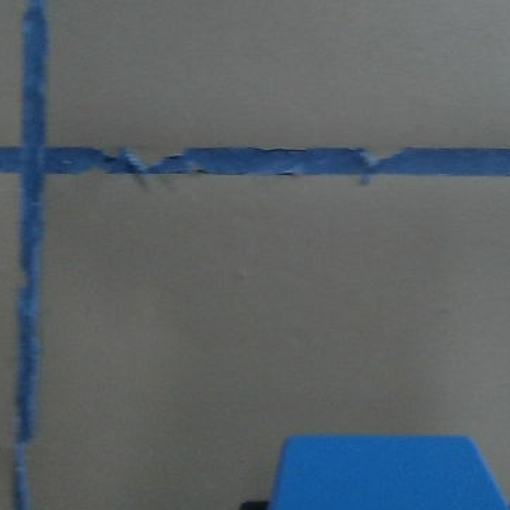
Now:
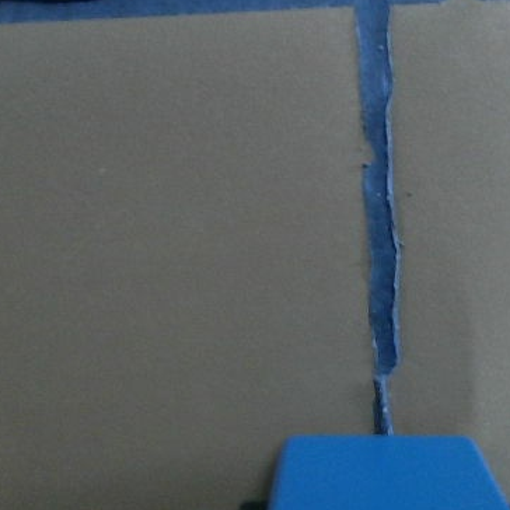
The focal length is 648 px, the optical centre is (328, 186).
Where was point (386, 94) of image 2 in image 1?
[36, 237]
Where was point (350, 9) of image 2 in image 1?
[17, 174]
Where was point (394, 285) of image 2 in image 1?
[33, 377]
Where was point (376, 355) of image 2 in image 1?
[16, 428]
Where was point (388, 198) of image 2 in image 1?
[33, 313]
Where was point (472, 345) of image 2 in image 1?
[85, 425]
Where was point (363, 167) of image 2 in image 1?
[17, 290]
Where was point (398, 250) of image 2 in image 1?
[38, 351]
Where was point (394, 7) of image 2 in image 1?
[47, 175]
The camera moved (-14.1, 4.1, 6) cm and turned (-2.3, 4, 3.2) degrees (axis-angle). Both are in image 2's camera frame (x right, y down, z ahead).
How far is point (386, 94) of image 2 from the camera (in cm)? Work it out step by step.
In image 1: (36, 237)
Lens distortion: small
Corrected for the turn = (36, 237) rotated by (2.3, -4, -3.2) degrees = (-17, 230)
Parallax in x = -17 - 386 = -403 px
Pixels from centre = -17 - 328 = -345 px
Depth = (focal length · move right - pixels from centre · move ahead) / parallax = (648 · (-14.1) - (-345) · 6) / (-403) = (-9136.8 - (-2070)) / (-403) = -7066.8 / (-403) = 17.5 cm
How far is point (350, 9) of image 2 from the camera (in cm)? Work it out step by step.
In image 1: (17, 174)
Lens distortion: small
Corrected for the turn = (17, 174) rotated by (2.3, -4, -3.2) degrees = (-42, 166)
Parallax in x = -42 - 350 = -392 px
Pixels from centre = -42 - 328 = -370 px
Depth = (focal length · move right - pixels from centre · move ahead) / parallax = (648 · (-14.1) - (-370) · 6) / (-392) = (-9136.8 - (-2220)) / (-392) = -6916.8 / (-392) = 17.6 cm
